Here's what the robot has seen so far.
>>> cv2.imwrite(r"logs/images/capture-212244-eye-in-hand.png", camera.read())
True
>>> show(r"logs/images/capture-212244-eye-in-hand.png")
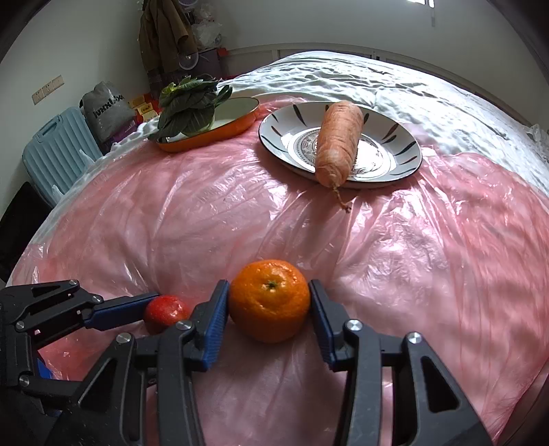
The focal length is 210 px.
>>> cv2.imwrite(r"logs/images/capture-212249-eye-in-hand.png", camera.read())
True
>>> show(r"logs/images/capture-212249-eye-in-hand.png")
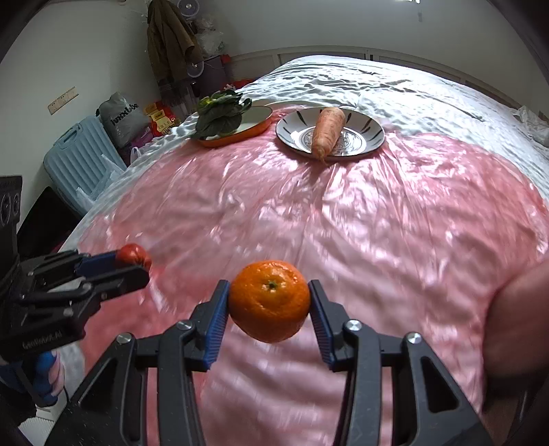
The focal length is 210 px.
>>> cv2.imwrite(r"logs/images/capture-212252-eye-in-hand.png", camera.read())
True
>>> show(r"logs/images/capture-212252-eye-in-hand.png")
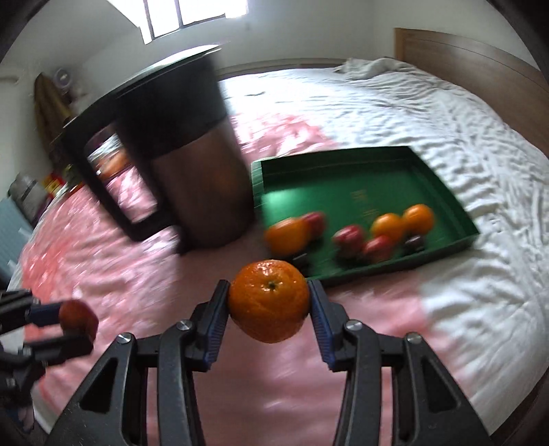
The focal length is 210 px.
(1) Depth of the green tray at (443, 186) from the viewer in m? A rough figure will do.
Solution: 0.25 meters
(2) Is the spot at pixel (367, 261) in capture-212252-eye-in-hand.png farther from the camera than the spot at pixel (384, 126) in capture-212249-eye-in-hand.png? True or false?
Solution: False
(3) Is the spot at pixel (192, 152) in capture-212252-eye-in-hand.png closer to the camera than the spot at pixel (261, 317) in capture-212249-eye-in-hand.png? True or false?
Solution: False
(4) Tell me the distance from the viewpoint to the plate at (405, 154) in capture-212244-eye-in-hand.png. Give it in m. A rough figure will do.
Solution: 0.20 meters
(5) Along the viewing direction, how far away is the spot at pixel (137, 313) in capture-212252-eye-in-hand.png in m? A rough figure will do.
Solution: 0.19 meters
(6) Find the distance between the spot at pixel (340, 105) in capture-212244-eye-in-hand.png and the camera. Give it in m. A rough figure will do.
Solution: 0.21 meters
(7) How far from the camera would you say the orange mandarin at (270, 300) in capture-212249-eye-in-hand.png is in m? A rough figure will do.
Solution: 0.09 meters
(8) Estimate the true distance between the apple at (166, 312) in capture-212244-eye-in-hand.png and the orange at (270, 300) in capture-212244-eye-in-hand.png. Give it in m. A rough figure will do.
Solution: 0.06 meters
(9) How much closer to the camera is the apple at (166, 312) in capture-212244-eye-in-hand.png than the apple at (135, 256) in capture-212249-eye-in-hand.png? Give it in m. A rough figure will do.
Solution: 0.03 meters
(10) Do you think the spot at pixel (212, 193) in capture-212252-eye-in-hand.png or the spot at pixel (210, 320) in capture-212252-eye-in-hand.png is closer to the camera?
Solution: The spot at pixel (210, 320) in capture-212252-eye-in-hand.png
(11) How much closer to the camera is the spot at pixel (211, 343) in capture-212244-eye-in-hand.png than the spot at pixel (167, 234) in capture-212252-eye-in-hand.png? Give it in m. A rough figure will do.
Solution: 0.22 meters
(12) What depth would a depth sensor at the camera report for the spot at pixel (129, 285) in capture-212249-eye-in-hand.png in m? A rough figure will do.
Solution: 0.13 meters
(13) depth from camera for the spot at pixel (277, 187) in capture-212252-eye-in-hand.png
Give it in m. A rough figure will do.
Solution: 0.33 meters
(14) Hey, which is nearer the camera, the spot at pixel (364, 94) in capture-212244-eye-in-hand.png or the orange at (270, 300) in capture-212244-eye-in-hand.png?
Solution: The orange at (270, 300) in capture-212244-eye-in-hand.png
